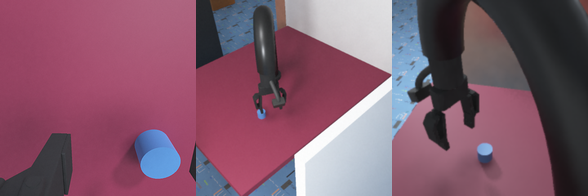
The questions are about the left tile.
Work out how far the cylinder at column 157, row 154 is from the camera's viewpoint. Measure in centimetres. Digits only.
14.9
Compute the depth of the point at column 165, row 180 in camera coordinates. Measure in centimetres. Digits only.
19.5
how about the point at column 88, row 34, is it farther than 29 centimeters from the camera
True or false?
false
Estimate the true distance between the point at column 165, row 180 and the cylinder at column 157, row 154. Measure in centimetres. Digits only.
6.7
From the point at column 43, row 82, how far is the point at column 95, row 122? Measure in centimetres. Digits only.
6.0
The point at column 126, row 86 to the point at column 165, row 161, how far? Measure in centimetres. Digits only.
7.2
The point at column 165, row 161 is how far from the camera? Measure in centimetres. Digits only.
15.2
